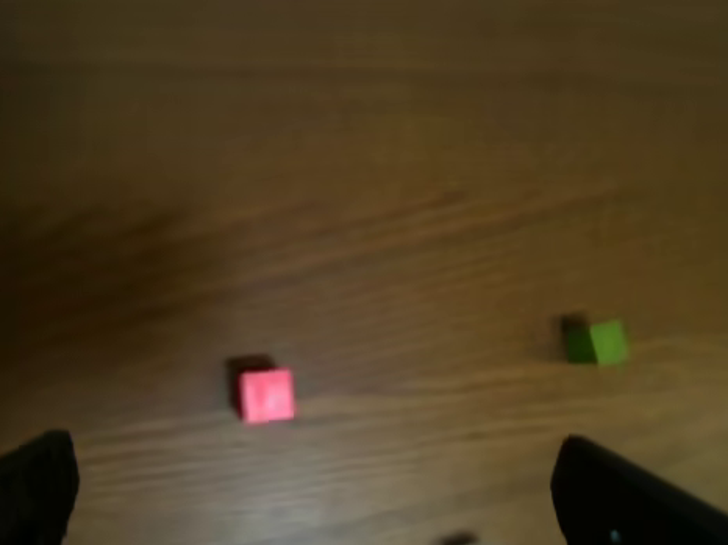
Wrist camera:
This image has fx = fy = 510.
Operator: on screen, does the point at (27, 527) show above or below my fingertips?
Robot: below
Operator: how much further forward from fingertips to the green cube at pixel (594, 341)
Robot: approx. 221 mm
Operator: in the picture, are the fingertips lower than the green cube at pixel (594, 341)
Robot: yes
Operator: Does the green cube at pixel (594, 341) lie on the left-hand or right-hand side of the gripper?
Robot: right
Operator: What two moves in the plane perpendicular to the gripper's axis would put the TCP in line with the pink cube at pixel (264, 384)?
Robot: left 32 mm and down 98 mm
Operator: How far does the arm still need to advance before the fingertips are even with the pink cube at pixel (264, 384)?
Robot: approx. 144 mm
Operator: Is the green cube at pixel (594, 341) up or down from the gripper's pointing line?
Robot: down
